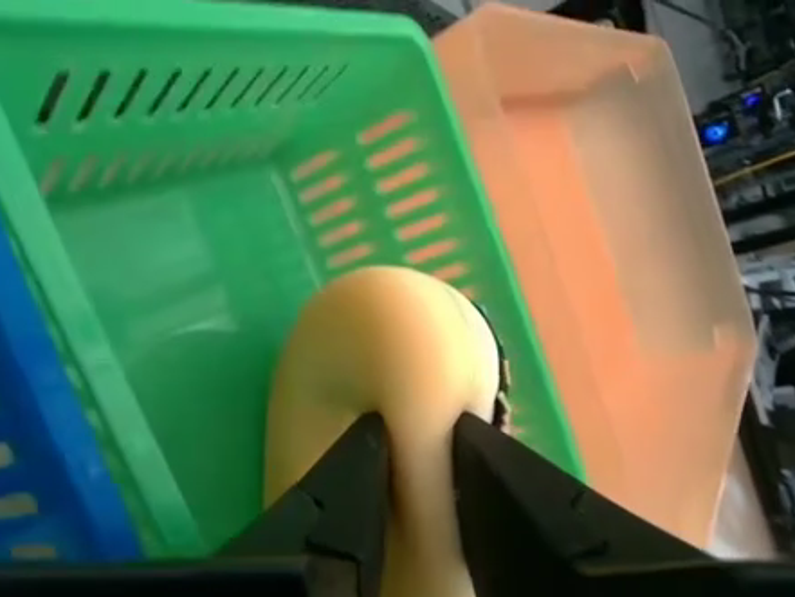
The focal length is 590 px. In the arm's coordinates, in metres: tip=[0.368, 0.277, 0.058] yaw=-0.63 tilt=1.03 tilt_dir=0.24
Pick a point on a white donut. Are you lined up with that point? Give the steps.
White donut: pixel (388, 352)
Going straight down, the gripper lands at: (277, 455)
Gap right in the picture ≈ -0.011 m (measured in the arm's xy plane; from this camera angle, the point appears right of the landing spot)
Gap up in the picture ≈ 0.012 m
Picture right, in the arm's axes = (cos(yaw), sin(yaw)) = (cos(-0.63), sin(-0.63)) = (0.808, -0.589)
Picture up, in the arm's axes = (-sin(yaw), cos(yaw)) = (0.589, 0.808)
Move = gap right * picture right + gap up * picture up = -0.011 * (0.808, -0.589) + 0.012 * (0.589, 0.808) = (-0.002, 0.016) m
New position = tip + move = (0.368, 0.277) + (-0.002, 0.016) = (0.366, 0.293) m
Length of the move = sqrt((-0.002)^2 + 0.016^2) = 0.016 m
Lined up (within 0.02 m)? 0.016 < 0.02, so yes
